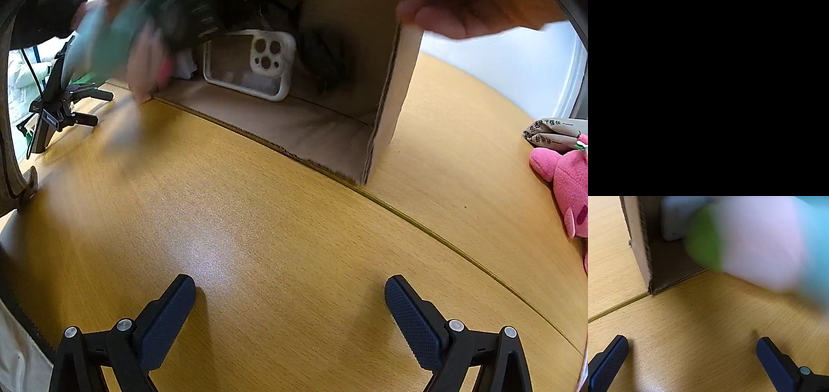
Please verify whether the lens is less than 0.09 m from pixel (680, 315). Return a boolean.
false
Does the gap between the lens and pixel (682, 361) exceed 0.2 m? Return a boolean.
false
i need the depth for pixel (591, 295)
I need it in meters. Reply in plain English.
Pixel (591, 295) sits about 0.122 m away.
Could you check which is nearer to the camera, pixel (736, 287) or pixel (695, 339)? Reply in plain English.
Pixel (695, 339) is the nearer one.
